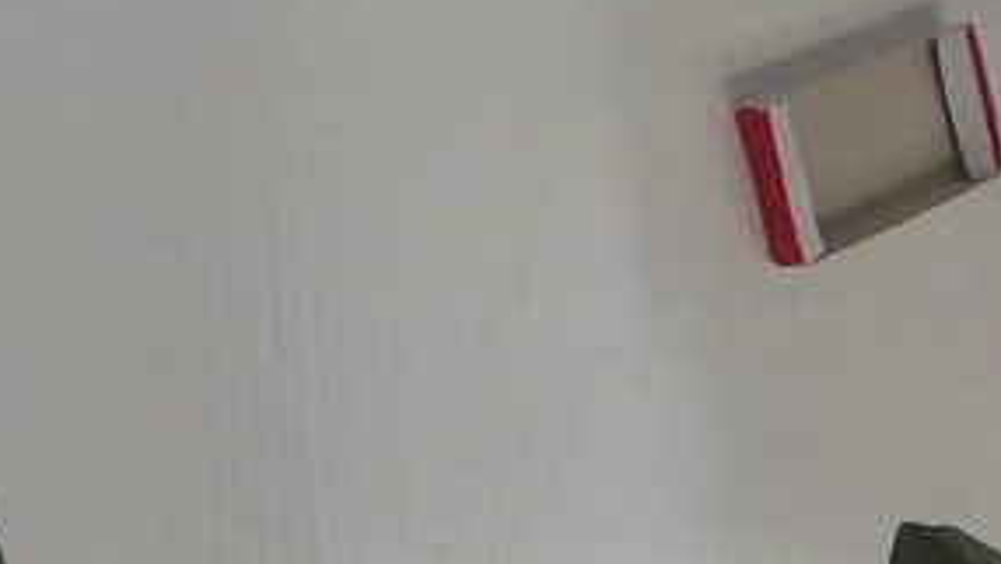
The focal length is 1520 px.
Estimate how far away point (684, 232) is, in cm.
33.8
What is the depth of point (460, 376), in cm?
31.4
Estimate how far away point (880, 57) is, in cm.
35.9
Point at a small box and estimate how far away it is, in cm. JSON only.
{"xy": [873, 120], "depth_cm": 36.0}
